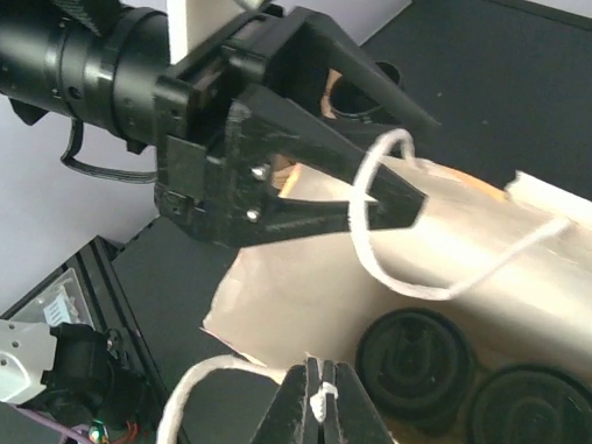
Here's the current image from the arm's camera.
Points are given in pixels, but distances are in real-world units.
The Euclidean distance from the point at <188, 103> to the point at <256, 439> measures 12.1 centimetres.
Measured from the camera, the point at <466, 235> is 24.8 centimetres away.
The estimated distance from the point at <361, 303> to the point at <466, 235> is 13.2 centimetres.
A string stretched from the point at <354, 298> to the point at <42, 48> would measure 25.6 centimetres.
From the look of it, the point at <501, 46> is 63.0 centimetres from the camera.
